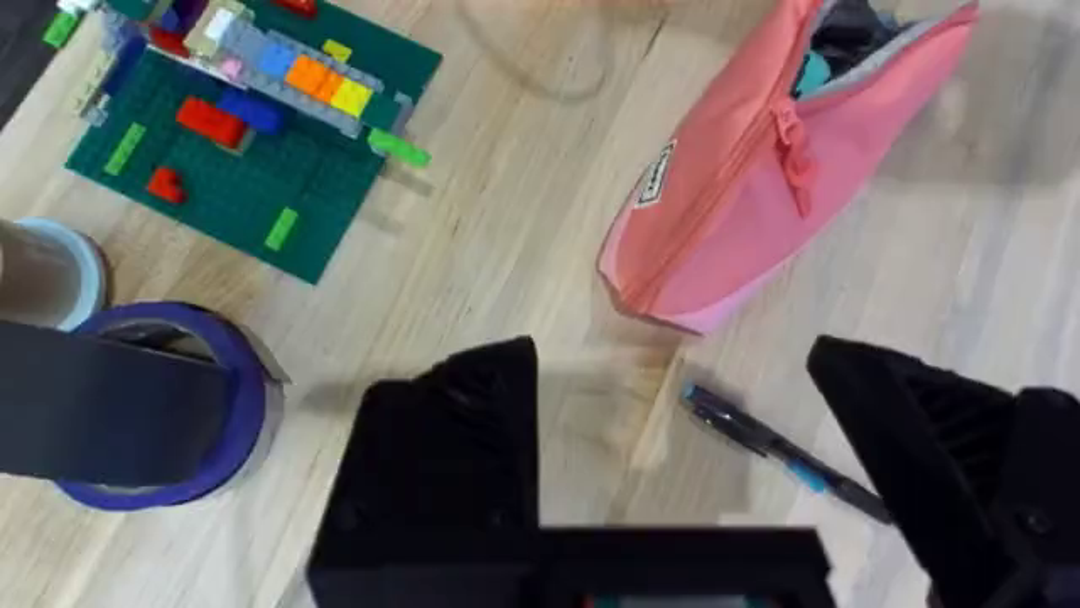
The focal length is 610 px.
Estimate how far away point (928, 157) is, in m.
0.384
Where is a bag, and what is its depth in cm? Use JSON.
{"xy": [743, 188], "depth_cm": 28.5}
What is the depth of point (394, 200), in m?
0.360
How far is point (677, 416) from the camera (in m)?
0.346
